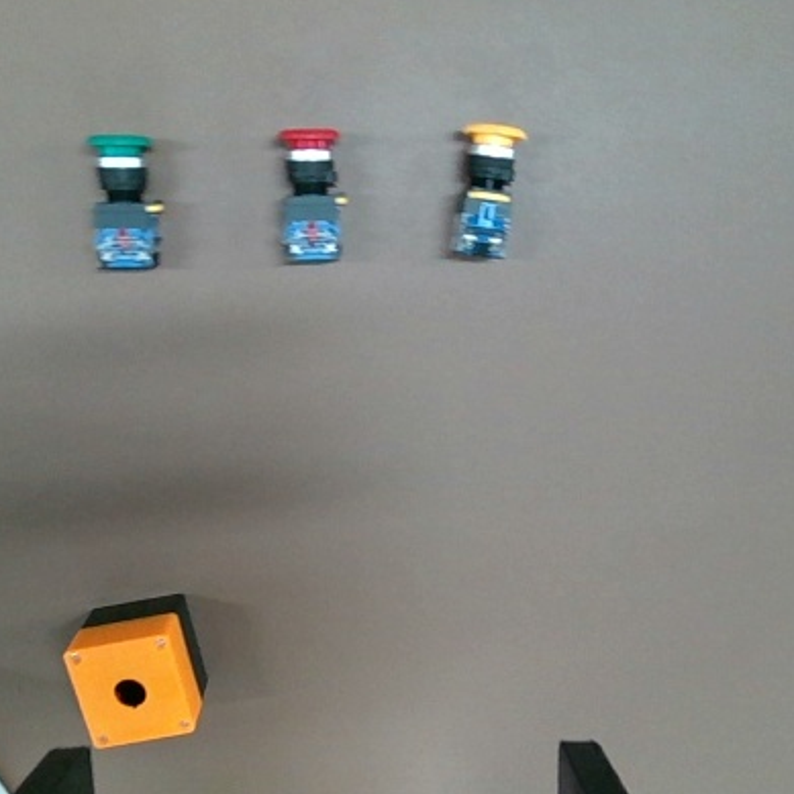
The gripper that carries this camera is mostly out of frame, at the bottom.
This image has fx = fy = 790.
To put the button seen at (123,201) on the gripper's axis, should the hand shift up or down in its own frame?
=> Shift up.
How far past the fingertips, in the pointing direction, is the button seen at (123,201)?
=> Looks like 34 centimeters.
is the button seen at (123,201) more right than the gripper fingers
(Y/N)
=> N
